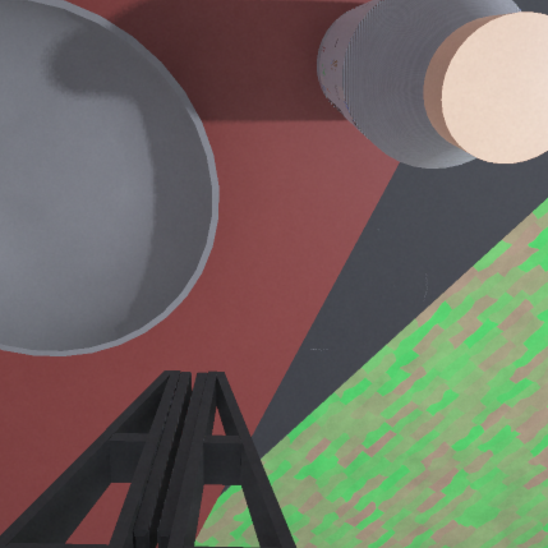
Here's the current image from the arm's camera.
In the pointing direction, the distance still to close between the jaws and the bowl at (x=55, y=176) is 17 cm.
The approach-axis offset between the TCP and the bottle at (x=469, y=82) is 2 cm.
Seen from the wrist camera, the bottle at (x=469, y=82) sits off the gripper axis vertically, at 5 cm up.
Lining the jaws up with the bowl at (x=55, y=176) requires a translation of 9 cm left and 1 cm up.
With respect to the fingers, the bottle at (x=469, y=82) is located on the right.
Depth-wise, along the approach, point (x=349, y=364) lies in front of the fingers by 18 cm.
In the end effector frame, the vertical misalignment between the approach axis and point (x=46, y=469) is 18 cm down.
